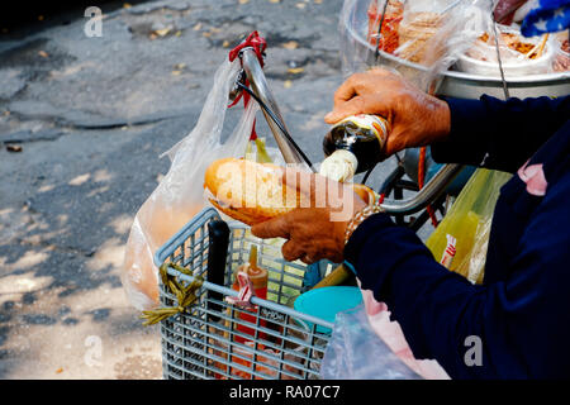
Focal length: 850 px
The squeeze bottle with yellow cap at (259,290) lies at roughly 116.7 centimetres from the camera.
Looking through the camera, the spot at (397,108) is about 115.5 centimetres away.
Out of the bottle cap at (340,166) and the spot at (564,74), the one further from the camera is the spot at (564,74).
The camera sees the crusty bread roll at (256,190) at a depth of 103.9 centimetres.
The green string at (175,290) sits 105.9 centimetres from the camera.
